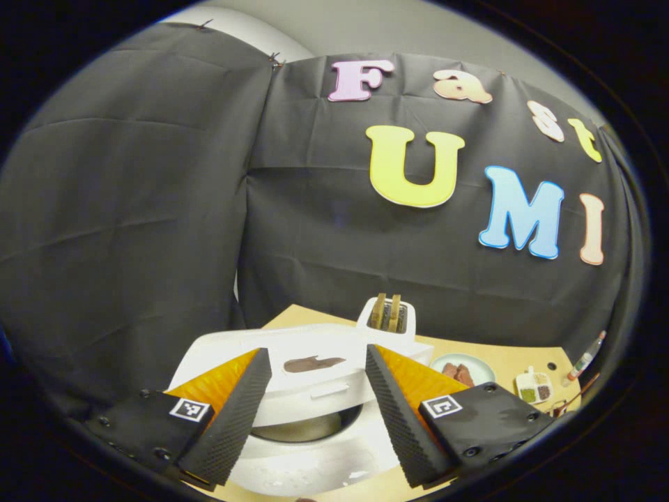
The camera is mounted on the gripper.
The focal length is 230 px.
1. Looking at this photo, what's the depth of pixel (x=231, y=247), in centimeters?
93.7 centimeters
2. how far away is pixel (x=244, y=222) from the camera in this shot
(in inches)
38.4 inches
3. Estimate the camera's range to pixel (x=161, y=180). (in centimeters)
55.2 centimeters
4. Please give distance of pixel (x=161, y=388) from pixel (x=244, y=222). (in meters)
1.019 meters
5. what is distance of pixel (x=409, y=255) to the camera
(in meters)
0.722 meters
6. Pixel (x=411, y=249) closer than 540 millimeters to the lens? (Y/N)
N
